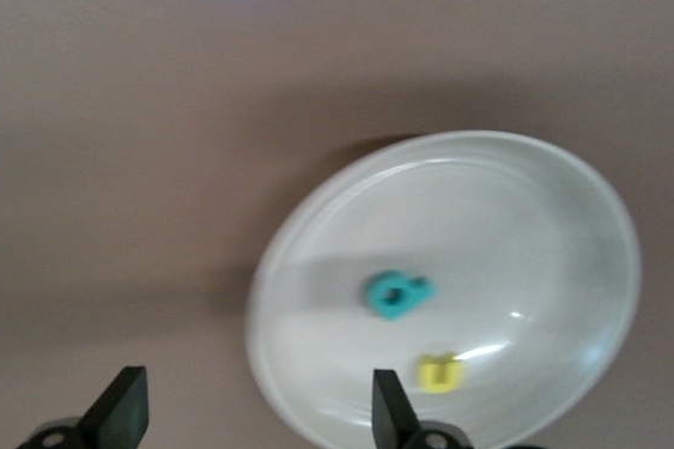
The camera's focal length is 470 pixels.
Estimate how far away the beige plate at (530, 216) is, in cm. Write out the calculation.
Physical size ≈ 19.9 cm
Opposite edges: (248, 312), (640, 278)
Size in the image = √((640 − 248)² + (312 − 278)²) = 393 px
Distance from the camera = focal length × physical size / size in the image = 470 × 19.9 / 393 = 23.8 cm
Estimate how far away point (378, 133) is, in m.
0.223
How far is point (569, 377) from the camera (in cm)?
26.1
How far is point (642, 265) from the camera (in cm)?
25.8
